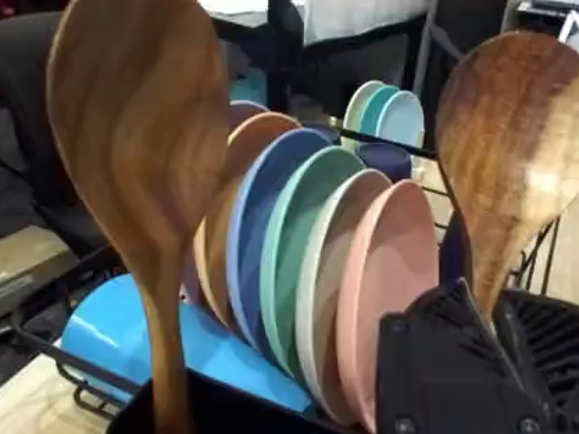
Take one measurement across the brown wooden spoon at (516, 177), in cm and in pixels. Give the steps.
Actual size ≈ 6.3 cm
Endpoints: (438, 123), (564, 210)
Size in the image = √((564 - 438)² + (210 - 123)²) = 153 px
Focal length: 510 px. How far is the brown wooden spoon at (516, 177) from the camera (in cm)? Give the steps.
Distance = focal length × actual size / size in the image = 510 × 6.3 / 153 = 21.0 cm
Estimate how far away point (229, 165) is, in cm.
32.4
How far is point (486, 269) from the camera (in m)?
0.21
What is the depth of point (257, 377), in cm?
29.2
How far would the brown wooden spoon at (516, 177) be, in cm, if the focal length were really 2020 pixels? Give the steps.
Distance = focal length × actual size / size in the image = 2020 × 6.3 / 153 = 83.2 cm
